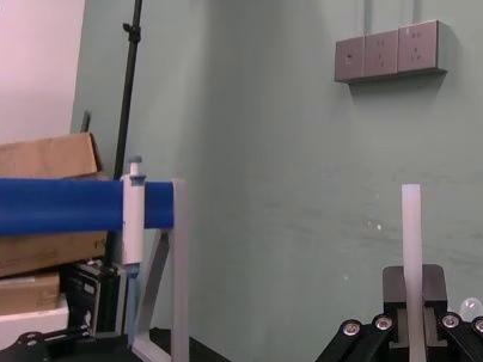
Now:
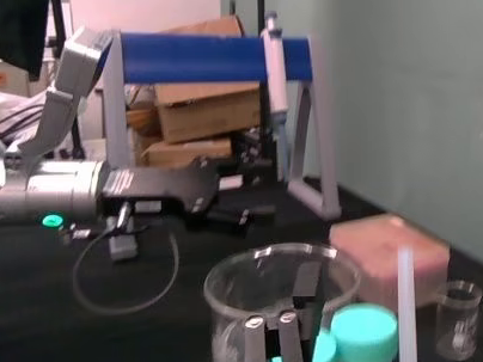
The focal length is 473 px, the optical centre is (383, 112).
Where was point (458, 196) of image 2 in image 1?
[321, 344]
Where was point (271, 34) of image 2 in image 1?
[133, 179]
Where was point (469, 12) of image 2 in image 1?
[337, 157]
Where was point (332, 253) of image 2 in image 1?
out of view
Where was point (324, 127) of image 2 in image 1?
[181, 278]
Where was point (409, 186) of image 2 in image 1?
[269, 333]
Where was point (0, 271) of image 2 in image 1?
out of view
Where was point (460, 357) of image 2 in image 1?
out of view
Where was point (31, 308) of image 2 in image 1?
out of view
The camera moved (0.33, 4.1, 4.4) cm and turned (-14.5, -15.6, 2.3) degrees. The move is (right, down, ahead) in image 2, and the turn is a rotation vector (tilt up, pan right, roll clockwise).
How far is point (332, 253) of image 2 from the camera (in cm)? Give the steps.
Match in image 1: out of view, so can't triangulate
Estimated depth ≈ 32.6 cm
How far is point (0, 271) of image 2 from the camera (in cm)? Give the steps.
Match in image 1: out of view, so can't triangulate
Estimated depth ≈ 53.0 cm
